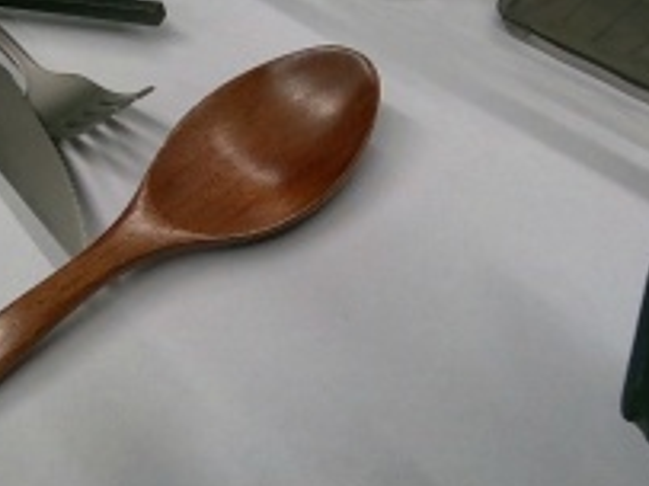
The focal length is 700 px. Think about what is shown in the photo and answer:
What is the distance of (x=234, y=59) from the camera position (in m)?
0.207

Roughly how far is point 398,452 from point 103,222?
0.288 feet

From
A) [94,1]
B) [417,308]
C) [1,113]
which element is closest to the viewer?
[417,308]

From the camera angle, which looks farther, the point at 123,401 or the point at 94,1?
the point at 94,1

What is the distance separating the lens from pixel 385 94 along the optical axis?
19.8 centimetres

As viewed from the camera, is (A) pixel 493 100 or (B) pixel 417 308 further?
(A) pixel 493 100

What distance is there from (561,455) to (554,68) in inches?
4.42

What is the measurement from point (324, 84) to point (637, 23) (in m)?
0.081

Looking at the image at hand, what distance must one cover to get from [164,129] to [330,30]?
0.207 feet

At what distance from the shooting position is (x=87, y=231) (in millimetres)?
167

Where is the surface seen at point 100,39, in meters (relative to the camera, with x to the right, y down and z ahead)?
(-0.072, -0.065, 0.213)

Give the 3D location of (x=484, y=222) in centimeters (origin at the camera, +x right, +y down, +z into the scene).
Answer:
(3.7, -0.5, 17.1)

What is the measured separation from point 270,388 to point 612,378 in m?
0.067

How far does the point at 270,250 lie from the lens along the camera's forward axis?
16.5cm

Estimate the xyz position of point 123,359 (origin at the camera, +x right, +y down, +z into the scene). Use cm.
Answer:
(-4.4, 2.5, 14.7)

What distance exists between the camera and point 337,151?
0.168 m

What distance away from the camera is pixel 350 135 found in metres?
0.170

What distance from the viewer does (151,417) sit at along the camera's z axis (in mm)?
139

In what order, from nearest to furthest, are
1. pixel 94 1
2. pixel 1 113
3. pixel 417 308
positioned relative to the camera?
1. pixel 417 308
2. pixel 1 113
3. pixel 94 1

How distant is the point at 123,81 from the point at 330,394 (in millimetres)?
116

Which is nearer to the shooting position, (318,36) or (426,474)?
(426,474)

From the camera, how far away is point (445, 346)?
0.151 meters

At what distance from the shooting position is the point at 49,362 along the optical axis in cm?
14.6
